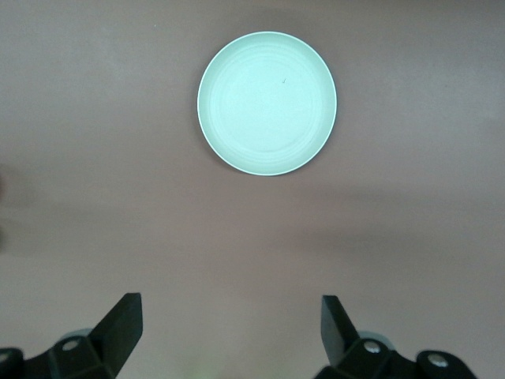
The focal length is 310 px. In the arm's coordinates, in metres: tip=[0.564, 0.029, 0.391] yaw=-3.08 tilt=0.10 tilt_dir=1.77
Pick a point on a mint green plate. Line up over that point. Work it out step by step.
Mint green plate: at (267, 94)
Where the gripper would land: (243, 177)
Error right in the picture ≈ 0.043 m
Error up in the picture ≈ 0.142 m
Picture right, in the arm's axes = (cos(yaw), sin(yaw)) = (cos(-3.08), sin(-3.08)) = (-0.998, -0.062)
Picture up, in the arm's axes = (-sin(yaw), cos(yaw)) = (0.062, -0.998)
Move = error right * picture right + error up * picture up = 0.043 * (-0.998, -0.062) + 0.142 * (0.062, -0.998) = (-0.034, -0.144) m
Target = tip + move = (0.564, 0.029) + (-0.034, -0.144) = (0.530, -0.115) m
Length of the move = sqrt((-0.034)^2 + (-0.144)^2) = 0.148 m
Lined up already (within 0.02 m)? 0.148 >= 0.02, so no
